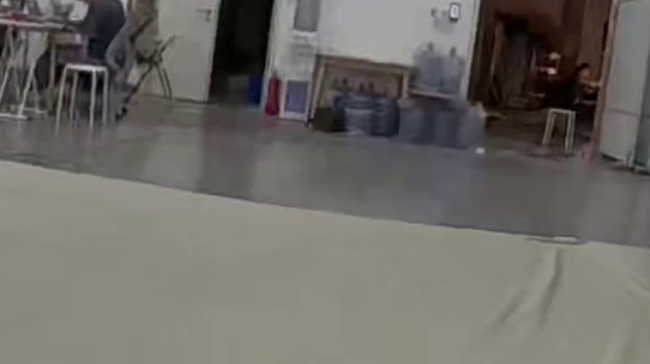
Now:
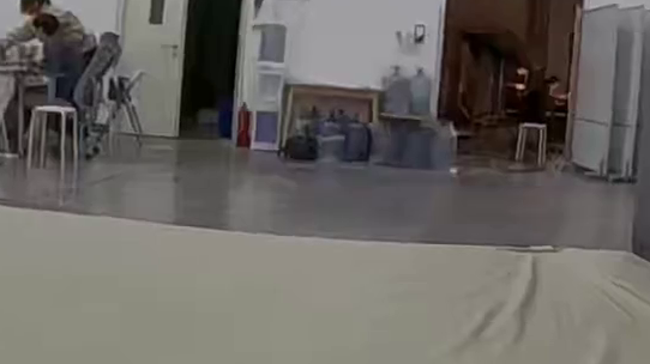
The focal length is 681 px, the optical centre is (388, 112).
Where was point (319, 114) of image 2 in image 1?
[349, 86]
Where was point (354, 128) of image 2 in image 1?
[383, 103]
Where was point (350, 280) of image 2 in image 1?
[375, 261]
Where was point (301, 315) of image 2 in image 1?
[325, 294]
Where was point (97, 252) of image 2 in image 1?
[125, 218]
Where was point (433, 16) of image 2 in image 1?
out of view
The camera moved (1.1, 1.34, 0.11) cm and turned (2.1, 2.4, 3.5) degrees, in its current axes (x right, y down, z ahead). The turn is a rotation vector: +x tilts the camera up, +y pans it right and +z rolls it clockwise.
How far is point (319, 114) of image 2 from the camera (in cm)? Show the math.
In image 1: (349, 86)
Lens distortion: small
Corrected for the turn = (349, 86) rotated by (-2.1, -2.4, -3.5) degrees = (320, 114)
Disparity in x = 320 - 319 = 1 px, too small to triangulate
Depth ≈ 693.5 cm
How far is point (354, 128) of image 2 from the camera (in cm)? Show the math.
In image 1: (383, 103)
Lens distortion: small
Corrected for the turn = (383, 103) rotated by (-2.1, -2.4, -3.5) degrees = (355, 129)
Disparity in x = 355 - 354 = 1 px, too small to triangulate
Depth ≈ 672.5 cm
